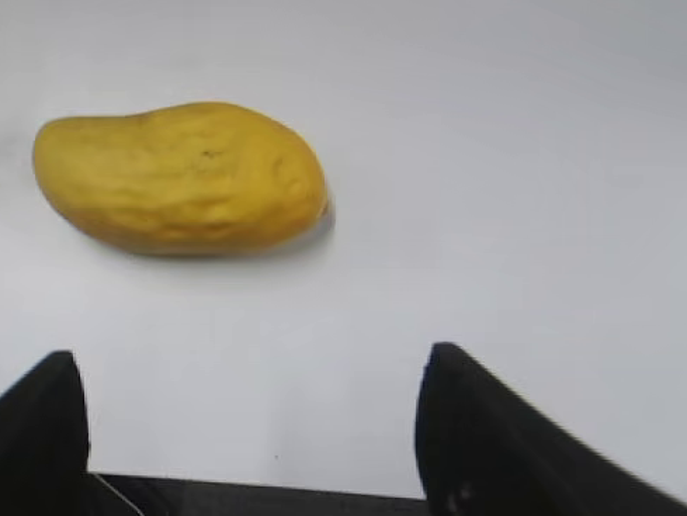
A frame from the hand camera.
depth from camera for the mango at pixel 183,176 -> 25 centimeters
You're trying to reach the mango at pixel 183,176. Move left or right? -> left
